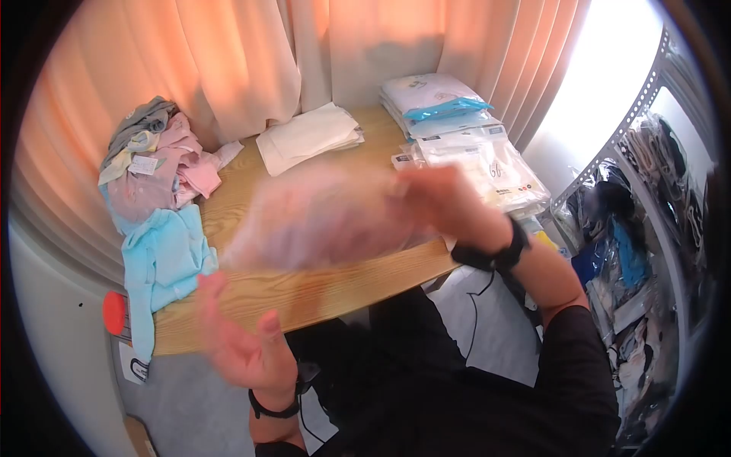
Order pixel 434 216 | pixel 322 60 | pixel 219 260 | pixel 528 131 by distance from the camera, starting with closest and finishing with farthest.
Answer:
1. pixel 434 216
2. pixel 219 260
3. pixel 322 60
4. pixel 528 131

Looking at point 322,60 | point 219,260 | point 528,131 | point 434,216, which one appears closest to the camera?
point 434,216

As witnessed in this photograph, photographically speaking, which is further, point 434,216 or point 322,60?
point 322,60

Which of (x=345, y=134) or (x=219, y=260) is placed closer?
(x=219, y=260)

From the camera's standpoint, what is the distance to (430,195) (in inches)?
8.48

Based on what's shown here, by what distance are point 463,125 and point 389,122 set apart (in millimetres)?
238

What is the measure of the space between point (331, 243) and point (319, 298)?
23.4cm

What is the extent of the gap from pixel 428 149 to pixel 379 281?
34.2 cm

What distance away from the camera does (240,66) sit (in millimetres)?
400

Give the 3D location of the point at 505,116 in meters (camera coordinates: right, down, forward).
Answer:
(0.557, -0.424, 0.766)

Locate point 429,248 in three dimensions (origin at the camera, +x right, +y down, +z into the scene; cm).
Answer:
(13.1, 6.1, 48.9)

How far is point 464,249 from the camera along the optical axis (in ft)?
0.950

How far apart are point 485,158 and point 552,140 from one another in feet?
3.810

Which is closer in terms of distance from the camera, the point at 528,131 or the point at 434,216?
the point at 434,216

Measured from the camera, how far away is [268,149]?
1.941 feet

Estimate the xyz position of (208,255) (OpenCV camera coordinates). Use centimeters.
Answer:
(-35.3, 7.9, 42.3)

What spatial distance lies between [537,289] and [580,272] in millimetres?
712

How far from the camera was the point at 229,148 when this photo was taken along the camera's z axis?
0.625 meters

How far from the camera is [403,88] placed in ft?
2.092

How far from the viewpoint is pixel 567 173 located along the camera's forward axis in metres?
1.301

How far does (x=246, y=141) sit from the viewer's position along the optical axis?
2.130ft

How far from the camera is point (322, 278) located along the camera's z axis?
44.7cm

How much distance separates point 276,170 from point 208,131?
0.298m
